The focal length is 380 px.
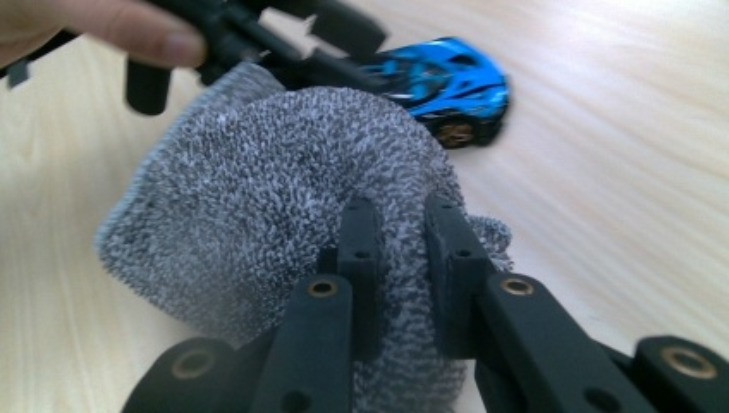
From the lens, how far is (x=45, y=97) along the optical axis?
34.5 cm

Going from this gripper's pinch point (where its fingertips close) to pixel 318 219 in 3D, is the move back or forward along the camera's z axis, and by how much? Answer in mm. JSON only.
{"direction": "back", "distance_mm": 19}

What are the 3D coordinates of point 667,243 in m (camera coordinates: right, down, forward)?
(0.125, 0.015, 0.152)

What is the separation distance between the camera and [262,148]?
99mm

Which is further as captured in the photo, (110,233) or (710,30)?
(710,30)

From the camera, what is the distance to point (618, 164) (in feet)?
0.579

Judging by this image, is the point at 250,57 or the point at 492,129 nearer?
the point at 250,57

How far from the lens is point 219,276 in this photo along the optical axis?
0.098 m

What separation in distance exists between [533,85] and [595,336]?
5.55 inches

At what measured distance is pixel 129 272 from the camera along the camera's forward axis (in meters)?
0.102

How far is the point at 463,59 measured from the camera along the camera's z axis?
208 mm

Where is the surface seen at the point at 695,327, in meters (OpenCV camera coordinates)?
(0.120, 0.044, 0.135)

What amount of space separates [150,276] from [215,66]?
0.290 ft

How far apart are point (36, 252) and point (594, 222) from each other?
0.319 m

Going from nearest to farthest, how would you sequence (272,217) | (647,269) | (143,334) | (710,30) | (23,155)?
1. (272,217)
2. (647,269)
3. (143,334)
4. (710,30)
5. (23,155)

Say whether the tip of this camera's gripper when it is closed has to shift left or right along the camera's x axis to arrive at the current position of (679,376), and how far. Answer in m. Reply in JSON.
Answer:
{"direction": "right", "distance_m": 0.033}

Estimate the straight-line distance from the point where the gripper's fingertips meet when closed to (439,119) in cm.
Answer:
9.7

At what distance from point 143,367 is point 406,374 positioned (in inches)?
6.25

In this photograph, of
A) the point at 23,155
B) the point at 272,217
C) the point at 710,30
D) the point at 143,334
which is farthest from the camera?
the point at 23,155

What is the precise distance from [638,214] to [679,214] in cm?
1.5

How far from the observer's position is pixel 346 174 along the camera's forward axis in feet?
0.309

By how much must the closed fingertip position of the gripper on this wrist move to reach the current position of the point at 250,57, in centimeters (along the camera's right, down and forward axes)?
(-5.6, -6.8, 4.1)

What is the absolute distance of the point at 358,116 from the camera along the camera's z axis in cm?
10.1

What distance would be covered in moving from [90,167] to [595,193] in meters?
0.323

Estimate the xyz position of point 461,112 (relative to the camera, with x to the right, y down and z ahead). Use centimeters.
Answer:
(4.9, -4.7, 18.8)

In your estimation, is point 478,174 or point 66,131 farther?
point 66,131

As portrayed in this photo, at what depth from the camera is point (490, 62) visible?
0.677ft
